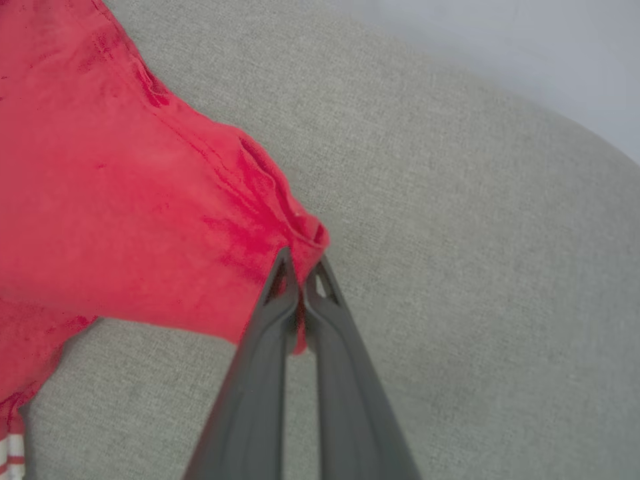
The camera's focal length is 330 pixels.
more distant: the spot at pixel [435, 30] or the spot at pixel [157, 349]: The spot at pixel [435, 30]
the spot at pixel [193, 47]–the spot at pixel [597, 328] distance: 35 centimetres
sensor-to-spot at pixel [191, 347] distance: 17 centimetres
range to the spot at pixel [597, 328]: 24 centimetres
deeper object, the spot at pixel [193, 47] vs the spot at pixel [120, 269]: The spot at pixel [193, 47]
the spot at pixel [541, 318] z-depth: 23 centimetres
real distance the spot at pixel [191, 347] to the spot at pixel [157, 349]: 2 centimetres
